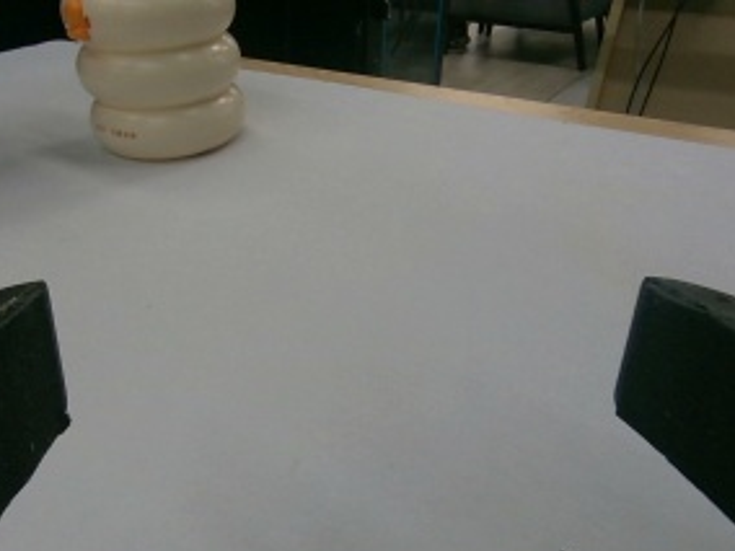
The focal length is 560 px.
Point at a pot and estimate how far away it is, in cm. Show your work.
Location: (156, 78)
Edges: (81, 80), (236, 80)
Span in pixels = 236 − 81 = 155 px
Physical span ≈ 9.3 cm
Distance = focal length × physical span ÷ span in pixels = 560 × 9.3 ÷ 155 = 33.6 cm
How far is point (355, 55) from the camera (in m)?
1.600
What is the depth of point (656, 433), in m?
0.086
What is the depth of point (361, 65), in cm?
162.6
